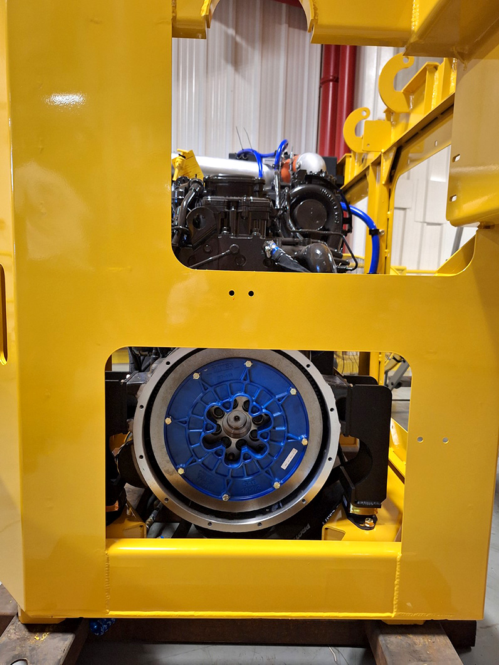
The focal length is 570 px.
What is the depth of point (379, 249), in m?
2.331
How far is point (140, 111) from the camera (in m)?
1.102
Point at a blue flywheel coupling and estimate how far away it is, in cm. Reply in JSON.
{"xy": [237, 429], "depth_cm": 130.7}
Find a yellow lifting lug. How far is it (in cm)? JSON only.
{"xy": [387, 84], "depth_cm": 199.0}
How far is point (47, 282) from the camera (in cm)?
112.8
